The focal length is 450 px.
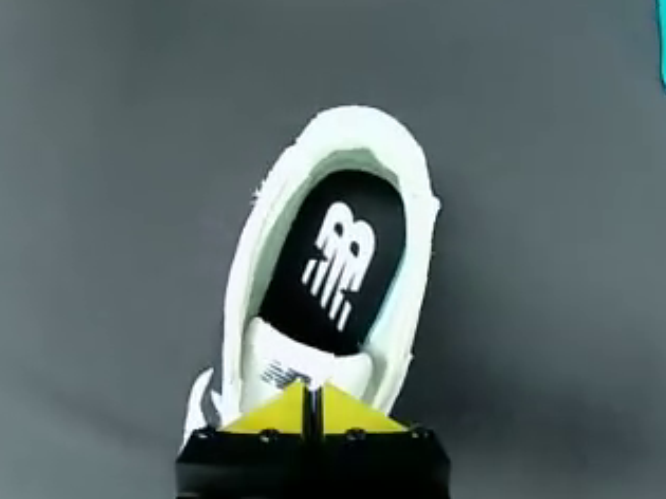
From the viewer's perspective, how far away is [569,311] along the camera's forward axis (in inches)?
10.15

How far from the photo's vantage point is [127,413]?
0.877 feet

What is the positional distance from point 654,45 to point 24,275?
51.5cm

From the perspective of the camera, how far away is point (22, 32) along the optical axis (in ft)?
0.888

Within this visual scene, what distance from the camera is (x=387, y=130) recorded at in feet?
0.508

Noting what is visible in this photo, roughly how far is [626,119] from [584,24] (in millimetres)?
76

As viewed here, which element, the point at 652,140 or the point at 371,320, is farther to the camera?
the point at 652,140

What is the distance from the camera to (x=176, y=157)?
266mm

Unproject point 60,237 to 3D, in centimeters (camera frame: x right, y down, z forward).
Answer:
(-19.0, -0.6, 26.9)

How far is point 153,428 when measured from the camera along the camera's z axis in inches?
10.50

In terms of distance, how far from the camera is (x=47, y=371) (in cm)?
27.0

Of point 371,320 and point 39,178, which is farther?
point 39,178

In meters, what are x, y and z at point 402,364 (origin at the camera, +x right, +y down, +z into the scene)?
(0.027, 0.045, 0.168)

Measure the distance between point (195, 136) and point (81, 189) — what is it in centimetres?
9.1

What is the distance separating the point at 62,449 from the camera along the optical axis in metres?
0.270

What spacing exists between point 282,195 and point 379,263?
64mm

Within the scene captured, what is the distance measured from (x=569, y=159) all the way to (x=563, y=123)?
0.024 meters

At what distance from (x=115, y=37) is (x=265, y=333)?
9.81 inches

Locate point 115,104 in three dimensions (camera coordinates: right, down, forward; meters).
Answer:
(-0.149, -0.098, 0.267)

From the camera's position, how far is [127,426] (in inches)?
10.53
